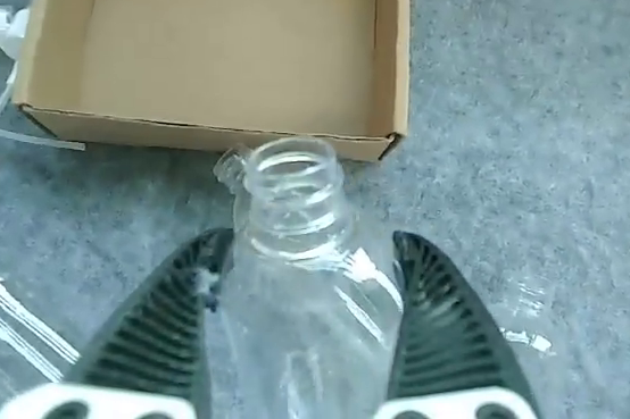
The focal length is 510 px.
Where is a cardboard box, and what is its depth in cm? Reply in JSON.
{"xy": [149, 50], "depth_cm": 24.9}
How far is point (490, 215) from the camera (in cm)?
24.4
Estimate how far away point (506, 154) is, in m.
0.253
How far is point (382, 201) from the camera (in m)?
0.240
